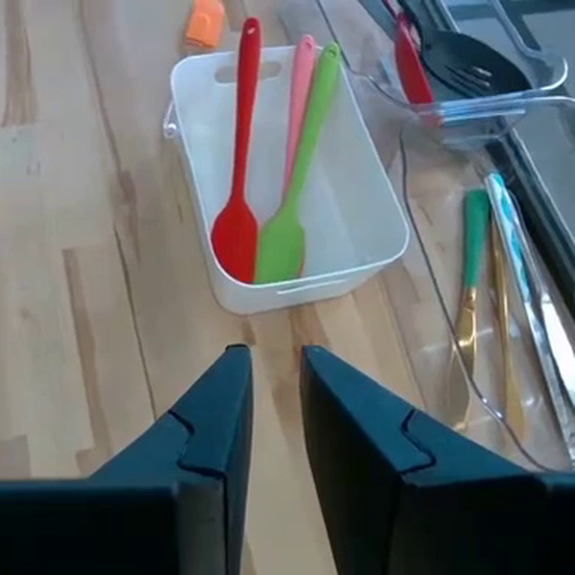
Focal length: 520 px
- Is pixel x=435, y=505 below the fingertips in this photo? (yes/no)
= yes
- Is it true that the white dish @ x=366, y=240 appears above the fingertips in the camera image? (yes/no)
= yes
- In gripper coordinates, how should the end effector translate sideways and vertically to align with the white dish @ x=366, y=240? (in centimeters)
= 9 to the right and 6 down
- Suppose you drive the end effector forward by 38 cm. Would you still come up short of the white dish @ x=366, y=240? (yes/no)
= no
